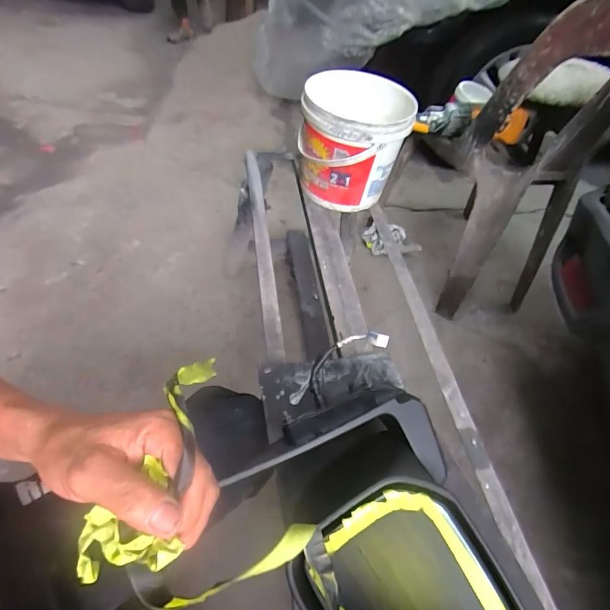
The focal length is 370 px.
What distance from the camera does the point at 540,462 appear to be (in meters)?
0.806

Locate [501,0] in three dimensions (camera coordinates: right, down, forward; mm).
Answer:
(587, -908, 1095)

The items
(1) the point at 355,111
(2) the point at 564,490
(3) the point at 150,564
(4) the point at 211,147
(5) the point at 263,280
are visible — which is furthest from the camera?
(4) the point at 211,147

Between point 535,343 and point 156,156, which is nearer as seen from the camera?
point 535,343

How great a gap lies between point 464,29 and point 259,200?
1037mm

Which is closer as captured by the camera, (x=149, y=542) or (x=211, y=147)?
(x=149, y=542)

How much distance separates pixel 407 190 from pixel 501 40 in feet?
1.753

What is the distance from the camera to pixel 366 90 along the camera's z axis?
0.677 metres

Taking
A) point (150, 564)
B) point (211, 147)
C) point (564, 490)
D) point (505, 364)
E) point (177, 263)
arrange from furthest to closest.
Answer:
point (211, 147) → point (177, 263) → point (505, 364) → point (564, 490) → point (150, 564)

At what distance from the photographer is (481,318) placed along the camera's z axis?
3.449ft

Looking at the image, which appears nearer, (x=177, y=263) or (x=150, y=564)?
(x=150, y=564)

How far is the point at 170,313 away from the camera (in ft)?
3.399

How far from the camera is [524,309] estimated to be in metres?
1.132

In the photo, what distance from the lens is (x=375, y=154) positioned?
2.001 ft

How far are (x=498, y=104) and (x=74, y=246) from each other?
1194 mm

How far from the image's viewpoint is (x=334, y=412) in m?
0.369

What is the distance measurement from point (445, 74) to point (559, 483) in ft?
4.400

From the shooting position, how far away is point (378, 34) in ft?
3.922

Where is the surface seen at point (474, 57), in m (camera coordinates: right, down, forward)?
(0.582, -0.849, 1.261)

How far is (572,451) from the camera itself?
0.797 m

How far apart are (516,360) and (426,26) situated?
1.091 meters

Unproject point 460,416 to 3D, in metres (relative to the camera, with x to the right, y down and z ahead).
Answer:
(0.208, 0.150, 0.492)

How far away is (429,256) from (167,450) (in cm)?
112.4
